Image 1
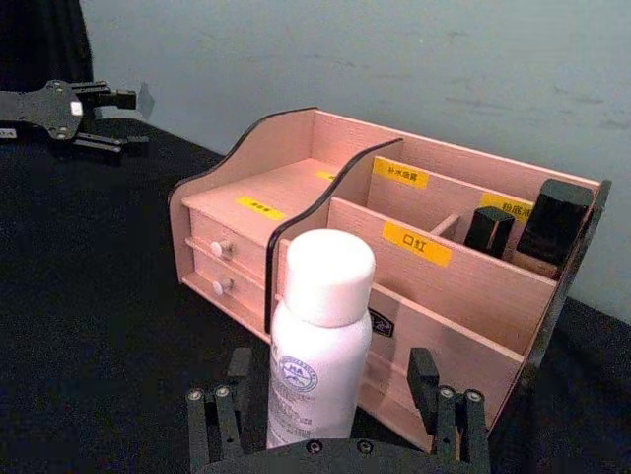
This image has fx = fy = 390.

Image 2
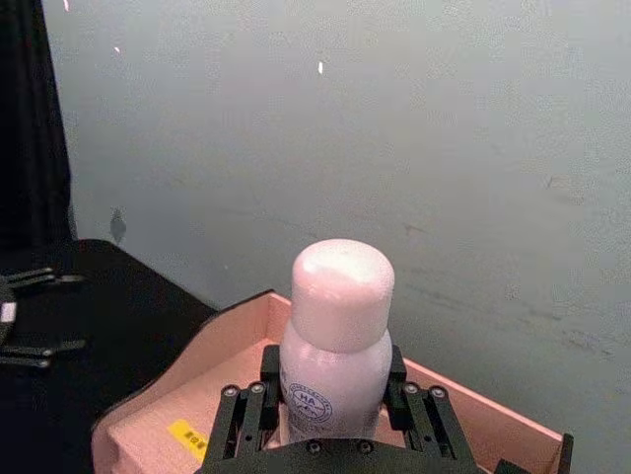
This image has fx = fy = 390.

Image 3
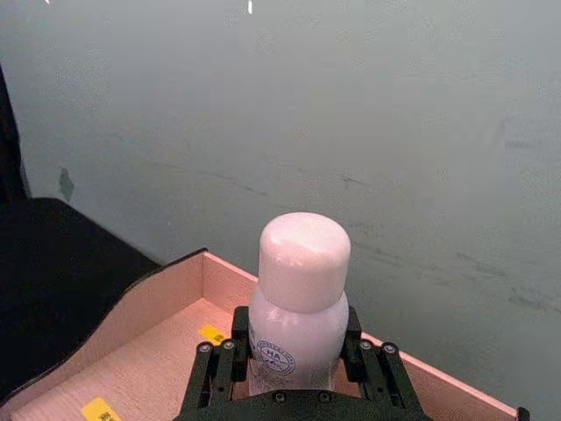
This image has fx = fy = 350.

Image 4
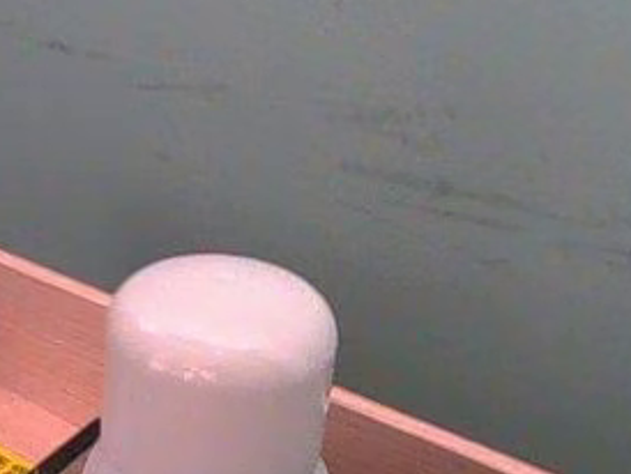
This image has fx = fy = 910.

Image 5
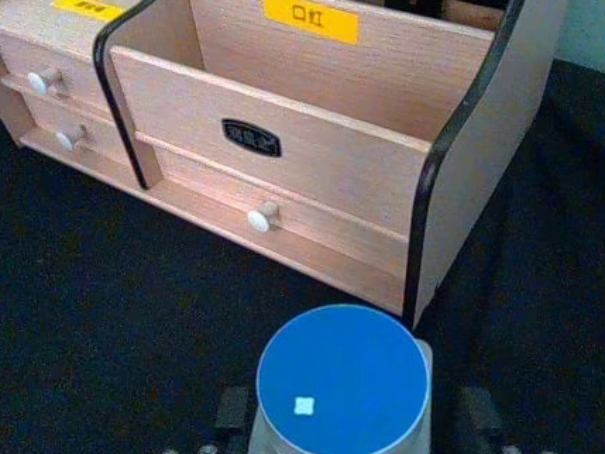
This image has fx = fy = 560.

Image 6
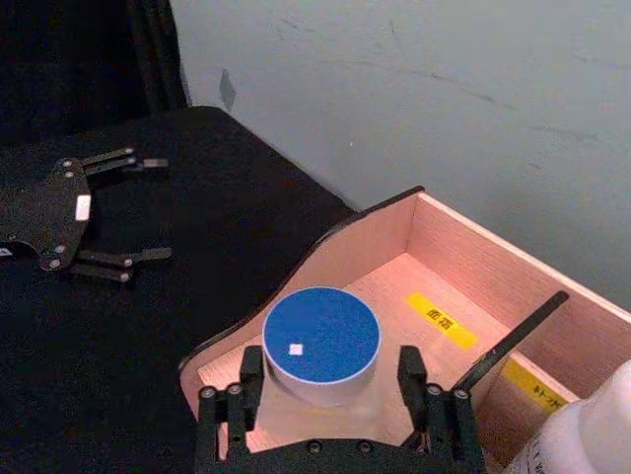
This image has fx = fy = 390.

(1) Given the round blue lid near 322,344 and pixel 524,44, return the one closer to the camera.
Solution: The round blue lid near 322,344
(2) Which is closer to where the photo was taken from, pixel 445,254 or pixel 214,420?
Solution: Pixel 214,420
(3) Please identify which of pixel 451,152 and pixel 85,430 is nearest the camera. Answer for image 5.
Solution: Pixel 451,152
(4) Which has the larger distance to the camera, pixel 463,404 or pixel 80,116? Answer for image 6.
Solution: Pixel 80,116
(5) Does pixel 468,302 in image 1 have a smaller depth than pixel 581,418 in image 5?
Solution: No
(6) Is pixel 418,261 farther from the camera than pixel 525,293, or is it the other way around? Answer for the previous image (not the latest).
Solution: Pixel 525,293
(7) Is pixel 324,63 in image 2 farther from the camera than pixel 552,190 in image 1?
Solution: Yes
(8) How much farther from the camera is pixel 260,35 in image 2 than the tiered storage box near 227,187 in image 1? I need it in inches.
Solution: 4.0 inches
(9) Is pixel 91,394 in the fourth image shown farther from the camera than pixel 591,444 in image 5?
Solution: Yes
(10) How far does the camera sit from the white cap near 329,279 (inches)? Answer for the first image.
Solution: 5.5 inches
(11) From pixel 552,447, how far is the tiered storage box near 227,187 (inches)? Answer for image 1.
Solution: 12.1 inches
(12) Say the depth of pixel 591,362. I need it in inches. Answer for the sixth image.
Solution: 8.1 inches
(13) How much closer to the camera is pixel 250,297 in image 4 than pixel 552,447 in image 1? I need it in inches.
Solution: 4.6 inches
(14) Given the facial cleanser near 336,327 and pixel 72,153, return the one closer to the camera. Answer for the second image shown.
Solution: The facial cleanser near 336,327
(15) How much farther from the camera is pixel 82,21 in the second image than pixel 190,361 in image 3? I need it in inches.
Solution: 16.4 inches
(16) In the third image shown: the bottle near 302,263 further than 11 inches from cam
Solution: No
